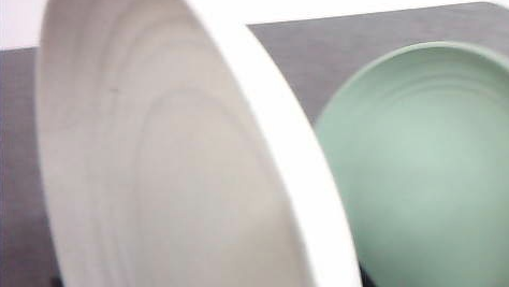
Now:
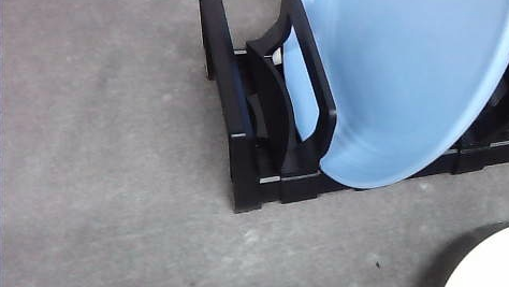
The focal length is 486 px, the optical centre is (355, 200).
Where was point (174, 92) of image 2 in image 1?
out of view
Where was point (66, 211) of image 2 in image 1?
out of view
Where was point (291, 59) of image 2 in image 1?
out of view
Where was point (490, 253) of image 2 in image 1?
out of view
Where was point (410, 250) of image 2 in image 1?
out of view
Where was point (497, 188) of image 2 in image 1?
out of view
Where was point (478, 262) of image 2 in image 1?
out of view
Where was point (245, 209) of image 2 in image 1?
out of view
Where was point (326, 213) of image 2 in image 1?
out of view
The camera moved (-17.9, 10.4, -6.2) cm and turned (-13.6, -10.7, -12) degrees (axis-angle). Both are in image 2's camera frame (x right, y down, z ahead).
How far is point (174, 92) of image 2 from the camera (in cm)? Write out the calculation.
Match in image 1: out of view, so can't triangulate
Depth by eye ≈ 33.9 cm
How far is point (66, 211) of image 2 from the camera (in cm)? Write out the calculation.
Match in image 1: out of view, so can't triangulate
Depth by eye ≈ 28.6 cm
